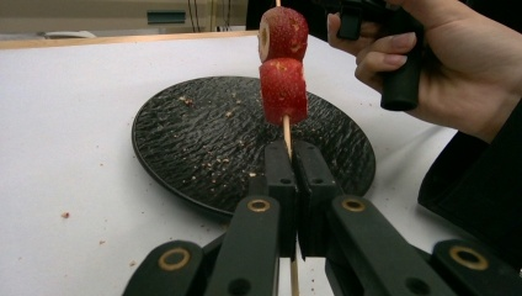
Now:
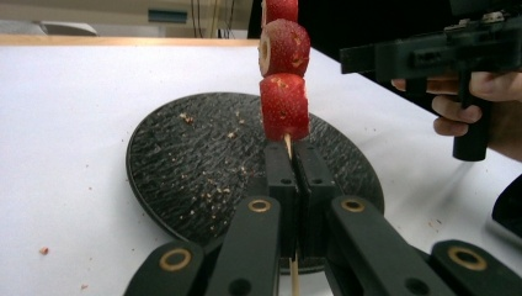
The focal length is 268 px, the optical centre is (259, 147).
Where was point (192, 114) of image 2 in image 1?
[191, 96]
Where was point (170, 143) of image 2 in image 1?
[171, 122]
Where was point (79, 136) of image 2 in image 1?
[88, 122]
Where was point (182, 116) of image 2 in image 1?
[182, 99]
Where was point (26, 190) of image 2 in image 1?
[46, 168]
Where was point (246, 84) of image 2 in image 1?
[243, 68]
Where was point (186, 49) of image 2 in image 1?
[184, 42]
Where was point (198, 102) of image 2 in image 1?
[197, 86]
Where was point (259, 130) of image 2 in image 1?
[255, 108]
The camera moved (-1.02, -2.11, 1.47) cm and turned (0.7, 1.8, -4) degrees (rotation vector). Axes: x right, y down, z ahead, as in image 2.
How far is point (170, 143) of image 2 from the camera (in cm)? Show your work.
In image 1: (171, 122)
Lens distortion: small
With the camera's turn undone = (171, 122) rotated by (-0.7, -1.8, 4) degrees = (164, 119)
Shift in y = 119 − 143 = -24 px
Pixels from centre = 119 − 147 = -28 px
Depth = (focal length × move down − pixels from centre × move ahead) ÷ shift = (268 × (-2.11) − (-28) × 1.47) ÷ (-24) = (-565.48 − (-41.16)) ÷ (-24) = -524.32 ÷ (-24) = 21.8 cm
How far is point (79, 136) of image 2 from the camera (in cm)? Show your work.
In image 1: (88, 122)
Lens distortion: small
With the camera's turn undone = (88, 122) rotated by (-0.7, -1.8, 4) degrees = (78, 112)
Shift in y = 112 − 136 = -24 px
Pixels from centre = 112 − 147 = -35 px
Depth = (focal length × move down − pixels from centre × move ahead) ÷ shift = (268 × (-2.11) − (-35) × 1.47) ÷ (-24) = (-565.48 − (-51.45)) ÷ (-24) = -514.03 ÷ (-24) = 21.4 cm
